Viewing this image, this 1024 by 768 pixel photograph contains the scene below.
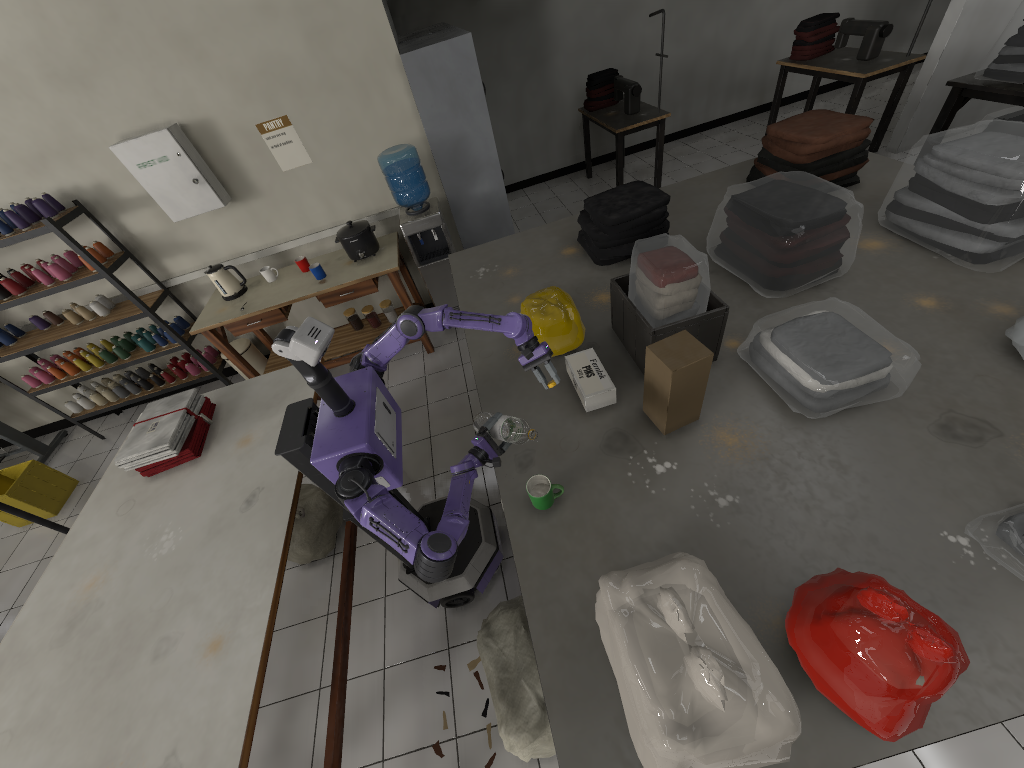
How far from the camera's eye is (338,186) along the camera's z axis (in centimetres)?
277.0

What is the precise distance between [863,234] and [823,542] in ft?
5.253

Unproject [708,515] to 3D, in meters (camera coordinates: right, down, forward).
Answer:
(0.574, 0.384, 1.127)

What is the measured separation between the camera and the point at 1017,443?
1081 mm

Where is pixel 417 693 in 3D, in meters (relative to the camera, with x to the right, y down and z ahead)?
(-0.412, 1.349, 1.683)

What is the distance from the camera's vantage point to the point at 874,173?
7.000 feet

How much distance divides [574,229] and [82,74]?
2879 millimetres

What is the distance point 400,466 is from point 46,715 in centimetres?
116.3

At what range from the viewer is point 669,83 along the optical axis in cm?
469.8

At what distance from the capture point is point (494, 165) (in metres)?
2.849

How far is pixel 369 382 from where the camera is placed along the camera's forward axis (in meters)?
1.219

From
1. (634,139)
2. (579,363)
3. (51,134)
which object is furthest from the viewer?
(634,139)

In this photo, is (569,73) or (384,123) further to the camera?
(569,73)

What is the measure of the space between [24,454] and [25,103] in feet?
10.196

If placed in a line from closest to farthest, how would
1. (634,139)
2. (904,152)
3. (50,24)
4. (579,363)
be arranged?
(579,363)
(50,24)
(904,152)
(634,139)

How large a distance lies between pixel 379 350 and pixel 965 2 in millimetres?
5177

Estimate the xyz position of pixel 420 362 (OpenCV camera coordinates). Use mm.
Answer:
(-756, -178, 3190)

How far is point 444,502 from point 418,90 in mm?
2533

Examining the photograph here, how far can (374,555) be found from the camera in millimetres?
2150

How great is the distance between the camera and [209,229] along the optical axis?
9.127 feet

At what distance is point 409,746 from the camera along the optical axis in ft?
5.148

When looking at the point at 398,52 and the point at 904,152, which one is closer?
the point at 398,52

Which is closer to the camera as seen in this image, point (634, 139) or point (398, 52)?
point (398, 52)
